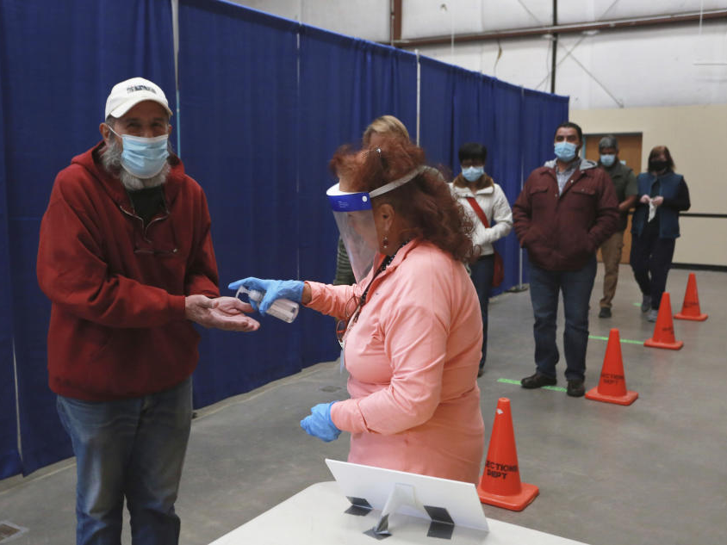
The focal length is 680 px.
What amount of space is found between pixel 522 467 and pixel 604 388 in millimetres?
1393

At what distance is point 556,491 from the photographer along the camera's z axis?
3252 millimetres

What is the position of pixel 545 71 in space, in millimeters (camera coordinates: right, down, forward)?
(3273, -3604, 12206)

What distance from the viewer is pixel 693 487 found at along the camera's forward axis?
10.8ft

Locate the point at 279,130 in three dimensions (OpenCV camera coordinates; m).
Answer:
(-0.59, -1.00, 4.79)

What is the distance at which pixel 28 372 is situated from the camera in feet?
10.8

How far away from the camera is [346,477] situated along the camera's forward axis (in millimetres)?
1472

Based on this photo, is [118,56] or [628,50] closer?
[118,56]

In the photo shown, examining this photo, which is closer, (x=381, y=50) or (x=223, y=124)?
(x=223, y=124)

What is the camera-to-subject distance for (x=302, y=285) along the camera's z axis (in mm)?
1998

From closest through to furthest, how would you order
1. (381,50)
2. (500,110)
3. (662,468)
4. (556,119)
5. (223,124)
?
(662,468) < (223,124) < (381,50) < (500,110) < (556,119)

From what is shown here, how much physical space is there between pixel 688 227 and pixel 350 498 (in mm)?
11143

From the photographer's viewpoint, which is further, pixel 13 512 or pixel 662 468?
pixel 662 468

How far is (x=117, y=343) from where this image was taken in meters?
1.88

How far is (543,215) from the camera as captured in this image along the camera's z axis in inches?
179

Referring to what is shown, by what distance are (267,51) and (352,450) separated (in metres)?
3.54

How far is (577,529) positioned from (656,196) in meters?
4.89

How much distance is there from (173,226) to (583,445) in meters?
2.78

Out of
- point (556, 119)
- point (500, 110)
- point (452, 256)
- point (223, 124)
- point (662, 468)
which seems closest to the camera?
point (452, 256)

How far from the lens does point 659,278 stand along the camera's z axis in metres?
7.12

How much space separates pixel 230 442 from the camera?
3.79 meters

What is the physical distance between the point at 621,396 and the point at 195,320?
3507 mm

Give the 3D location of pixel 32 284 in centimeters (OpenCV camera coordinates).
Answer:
(-159, 6, 327)
